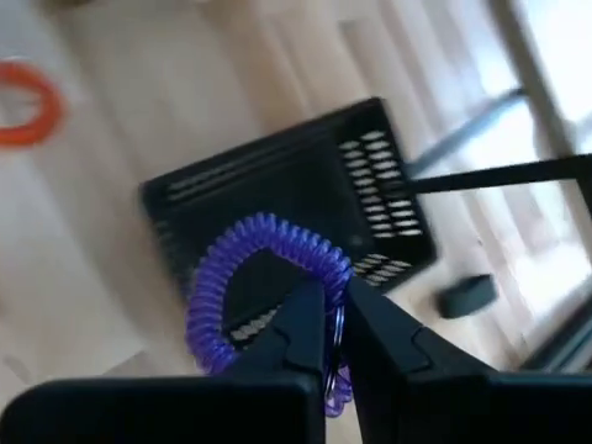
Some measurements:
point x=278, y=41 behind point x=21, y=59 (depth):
2.4in
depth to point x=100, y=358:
9.2in
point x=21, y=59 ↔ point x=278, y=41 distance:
6.2in
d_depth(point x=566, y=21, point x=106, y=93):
6.8in
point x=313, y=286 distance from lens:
3.8in
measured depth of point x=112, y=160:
9.4in
